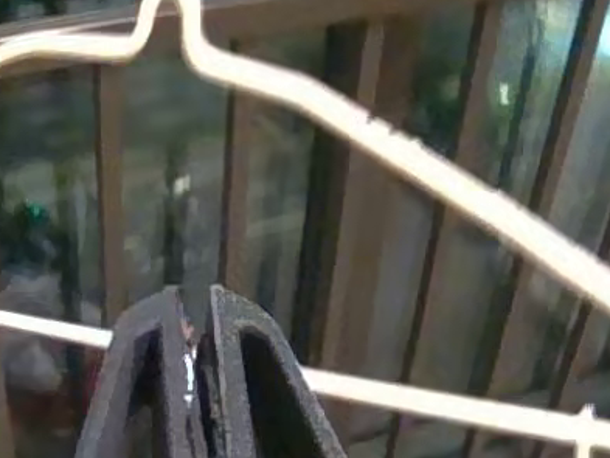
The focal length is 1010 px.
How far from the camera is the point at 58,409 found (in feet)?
3.432

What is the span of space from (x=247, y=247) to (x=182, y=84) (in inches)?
8.47

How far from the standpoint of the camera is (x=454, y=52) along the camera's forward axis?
3.459 ft

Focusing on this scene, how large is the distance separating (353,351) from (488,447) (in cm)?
38.2

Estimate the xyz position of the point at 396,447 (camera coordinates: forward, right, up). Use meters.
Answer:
(1.344, 0.114, -0.287)

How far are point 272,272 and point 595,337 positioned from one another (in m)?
0.538

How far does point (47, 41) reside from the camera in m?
0.773

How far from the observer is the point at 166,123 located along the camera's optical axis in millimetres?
928

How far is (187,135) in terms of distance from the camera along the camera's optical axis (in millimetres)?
947

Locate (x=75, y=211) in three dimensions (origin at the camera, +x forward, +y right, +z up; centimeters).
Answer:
(92.6, -21.5, 1.7)

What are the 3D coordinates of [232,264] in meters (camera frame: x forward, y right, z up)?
(1.037, -0.078, -0.037)

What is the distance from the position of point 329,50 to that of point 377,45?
4.3 centimetres

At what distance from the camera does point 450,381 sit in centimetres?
134.8

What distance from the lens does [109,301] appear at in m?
0.989

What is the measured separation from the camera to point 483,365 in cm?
136.3

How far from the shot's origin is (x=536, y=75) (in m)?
1.127
